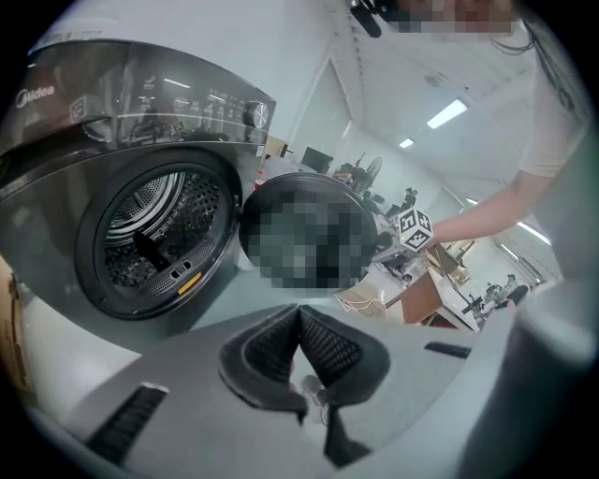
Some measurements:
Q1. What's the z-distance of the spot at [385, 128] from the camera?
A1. 3.57 m

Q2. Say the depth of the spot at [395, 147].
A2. 4.04 m

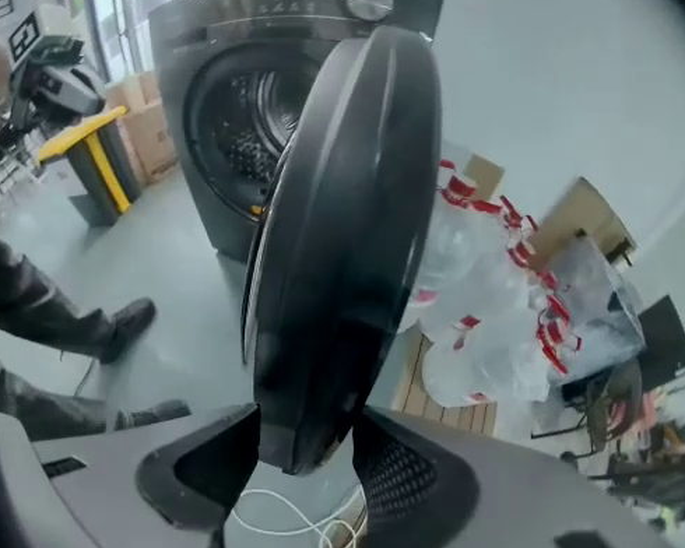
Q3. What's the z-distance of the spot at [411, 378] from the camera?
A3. 0.76 m

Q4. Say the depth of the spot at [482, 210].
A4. 0.40 m

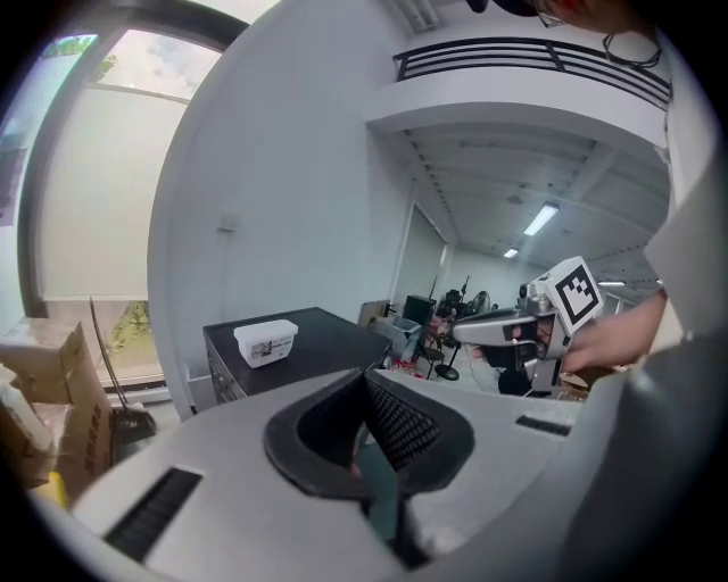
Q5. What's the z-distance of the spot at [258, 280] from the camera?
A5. 0.94 m

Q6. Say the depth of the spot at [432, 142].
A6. 1.52 m

